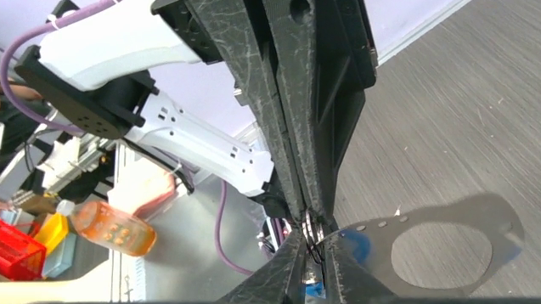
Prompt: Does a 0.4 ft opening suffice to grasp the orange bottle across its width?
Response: yes

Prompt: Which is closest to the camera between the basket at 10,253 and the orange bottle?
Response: the orange bottle

